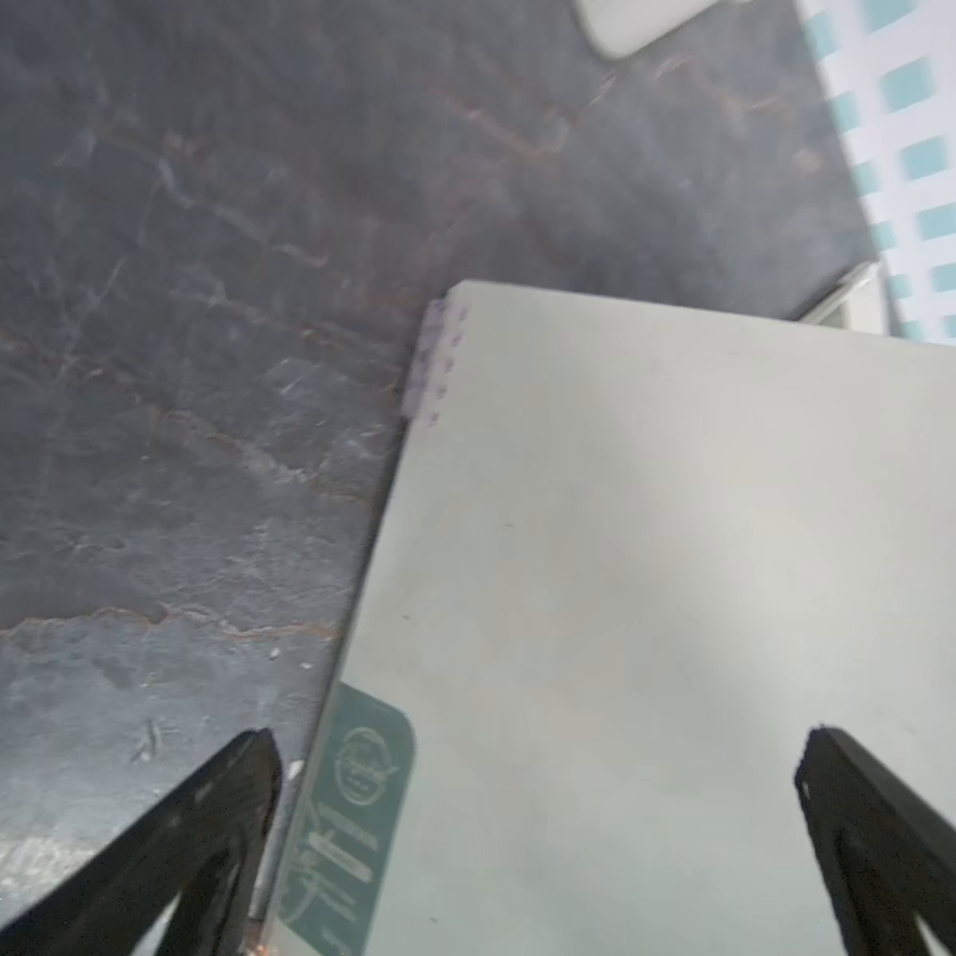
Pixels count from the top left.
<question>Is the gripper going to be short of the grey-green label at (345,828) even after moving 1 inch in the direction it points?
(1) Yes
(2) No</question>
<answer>(1)</answer>
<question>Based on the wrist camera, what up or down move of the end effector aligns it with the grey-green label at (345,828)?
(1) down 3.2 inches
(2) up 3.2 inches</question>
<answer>(1)</answer>
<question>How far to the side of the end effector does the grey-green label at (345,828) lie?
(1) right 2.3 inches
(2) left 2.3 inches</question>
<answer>(2)</answer>
